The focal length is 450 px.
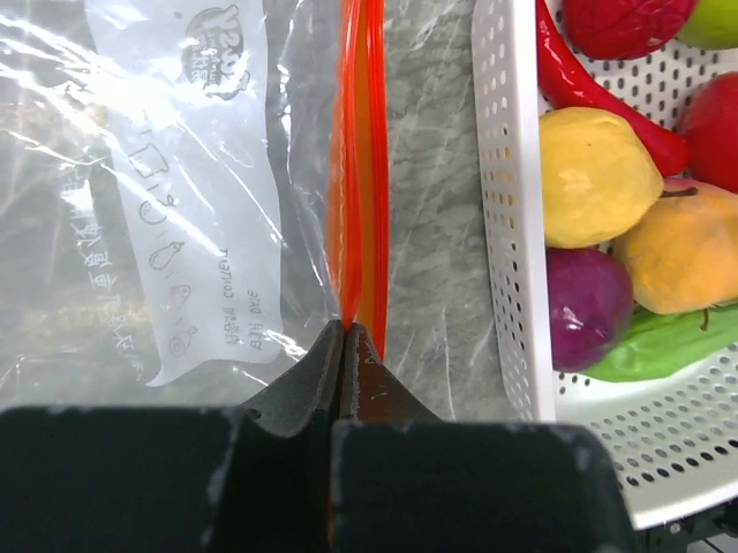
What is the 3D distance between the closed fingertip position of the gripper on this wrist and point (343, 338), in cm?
2.0

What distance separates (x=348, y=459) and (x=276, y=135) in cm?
23.3

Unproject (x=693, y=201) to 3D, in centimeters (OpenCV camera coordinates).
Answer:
(18.5, -4.4, 25.2)

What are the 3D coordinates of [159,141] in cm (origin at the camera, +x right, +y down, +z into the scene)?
(-10.5, -7.0, 22.7)

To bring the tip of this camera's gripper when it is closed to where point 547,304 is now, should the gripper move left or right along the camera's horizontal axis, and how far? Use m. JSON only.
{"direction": "right", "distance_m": 0.087}

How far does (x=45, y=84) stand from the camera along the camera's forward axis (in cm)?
20.9

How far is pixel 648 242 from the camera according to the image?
0.258m

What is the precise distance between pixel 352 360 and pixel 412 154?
182 millimetres

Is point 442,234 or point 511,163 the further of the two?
point 442,234

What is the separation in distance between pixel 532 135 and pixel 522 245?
48mm

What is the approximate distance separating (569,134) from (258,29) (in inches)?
6.43

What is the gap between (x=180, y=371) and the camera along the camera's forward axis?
0.258 meters

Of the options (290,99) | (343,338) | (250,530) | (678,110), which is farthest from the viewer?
(678,110)

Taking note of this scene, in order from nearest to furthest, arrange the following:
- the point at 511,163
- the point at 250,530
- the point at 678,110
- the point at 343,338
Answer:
the point at 250,530
the point at 343,338
the point at 511,163
the point at 678,110

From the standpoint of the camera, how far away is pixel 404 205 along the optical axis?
0.880ft

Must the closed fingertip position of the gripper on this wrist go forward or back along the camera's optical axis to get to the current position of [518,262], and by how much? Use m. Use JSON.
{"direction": "forward", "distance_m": 0.077}

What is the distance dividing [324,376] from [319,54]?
0.199 meters

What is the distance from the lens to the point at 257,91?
0.234 m

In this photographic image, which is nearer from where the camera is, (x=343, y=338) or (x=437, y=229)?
(x=343, y=338)

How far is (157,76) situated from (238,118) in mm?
42

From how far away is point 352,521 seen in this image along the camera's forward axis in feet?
0.094

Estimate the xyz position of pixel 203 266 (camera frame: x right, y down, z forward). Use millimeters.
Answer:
(-90, -7, 247)

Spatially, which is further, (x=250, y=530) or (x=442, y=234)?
(x=442, y=234)

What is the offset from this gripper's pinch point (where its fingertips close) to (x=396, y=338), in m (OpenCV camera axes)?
(0.024, 0.020, 0.138)

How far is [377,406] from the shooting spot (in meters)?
0.081

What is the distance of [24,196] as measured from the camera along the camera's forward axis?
21.8 cm

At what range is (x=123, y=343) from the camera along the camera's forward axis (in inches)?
9.69
